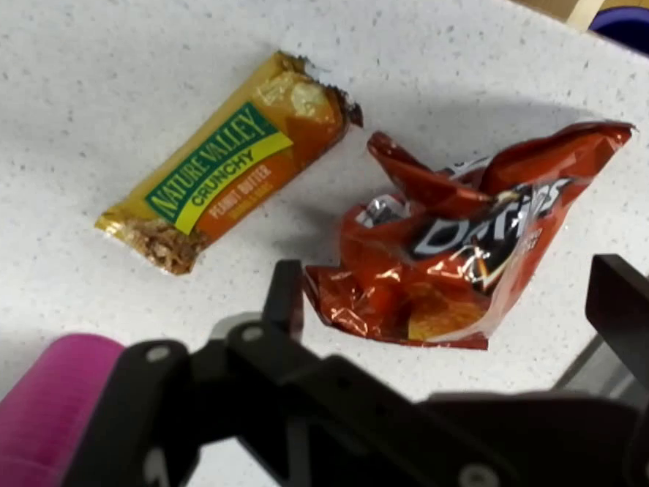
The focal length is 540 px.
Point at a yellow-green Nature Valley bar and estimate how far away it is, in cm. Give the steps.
Location: (224, 164)
Endpoints: (142, 254), (323, 83)
Apparent size = √((323 - 142)² + (254 - 83)²) = 249 px
True size ≈ 11.3 cm
Distance = focal length · true size / apparent size = 540 · 11.3 / 249 = 24.5 cm
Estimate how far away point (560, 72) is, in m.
0.226
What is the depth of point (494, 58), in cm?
22.3
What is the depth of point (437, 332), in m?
0.231
